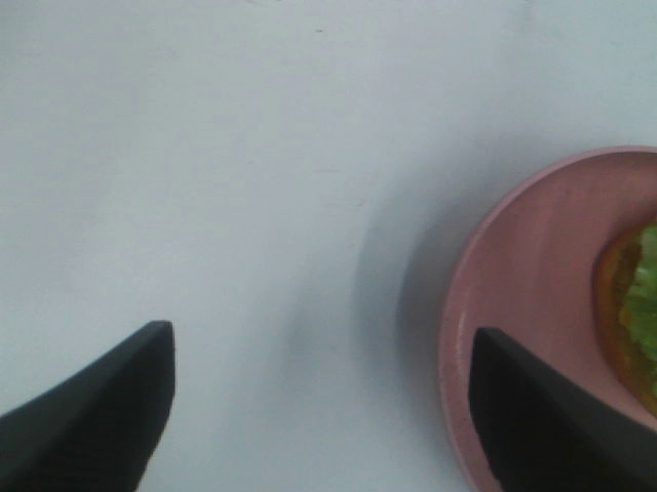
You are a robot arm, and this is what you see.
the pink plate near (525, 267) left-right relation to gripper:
right
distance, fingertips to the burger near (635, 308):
0.167 m
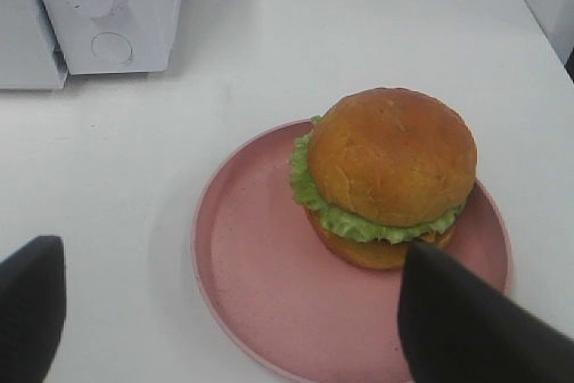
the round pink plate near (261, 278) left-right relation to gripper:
right
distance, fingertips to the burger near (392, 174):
0.231 m
